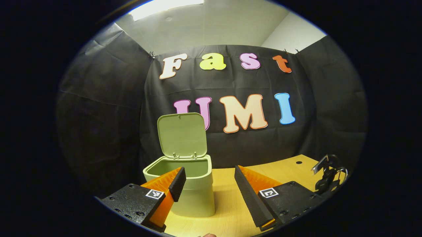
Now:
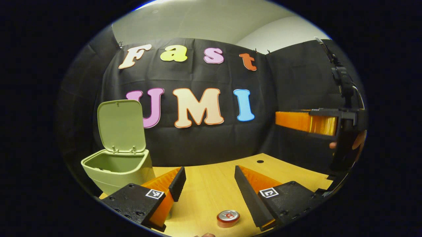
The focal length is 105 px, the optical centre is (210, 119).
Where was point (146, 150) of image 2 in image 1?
[207, 156]
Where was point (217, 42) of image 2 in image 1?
[248, 47]
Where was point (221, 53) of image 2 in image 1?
[255, 58]
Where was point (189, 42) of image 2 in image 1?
[223, 49]
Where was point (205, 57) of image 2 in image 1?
[243, 63]
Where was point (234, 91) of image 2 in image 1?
[275, 95]
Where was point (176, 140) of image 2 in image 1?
[224, 144]
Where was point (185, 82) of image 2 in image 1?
[229, 90]
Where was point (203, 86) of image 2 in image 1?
[246, 92]
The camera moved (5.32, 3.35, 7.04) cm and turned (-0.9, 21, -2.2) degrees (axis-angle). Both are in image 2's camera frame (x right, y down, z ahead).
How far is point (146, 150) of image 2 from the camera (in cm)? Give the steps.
Same point in image 1: (207, 156)
Lens distortion: too large to triangulate
Depth ≈ 28.7 cm
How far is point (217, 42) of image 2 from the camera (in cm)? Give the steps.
Same point in image 1: (248, 47)
Lens distortion: too large to triangulate
Depth ≈ 77.5 cm
